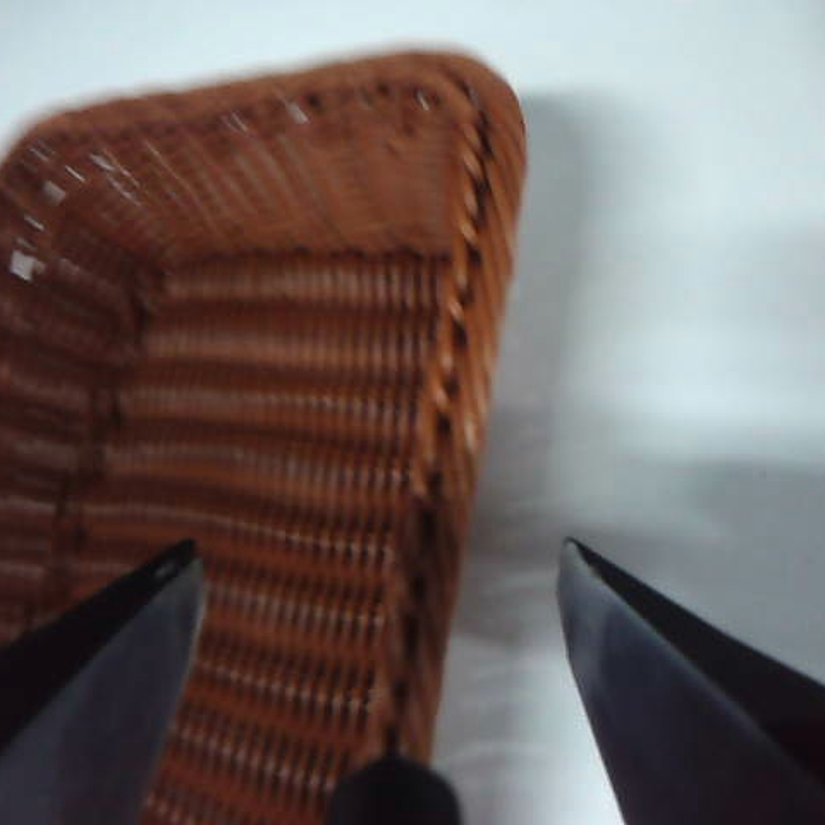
(1) Give the horizontal offset in the image from the fingertips to the basket at (265,397). Answer in cm. Round it. Positive means right.
Solution: -4
(2) Give the along-axis distance from the fingertip plane to the basket at (265,397). Answer in cm. Round it.
Solution: 13
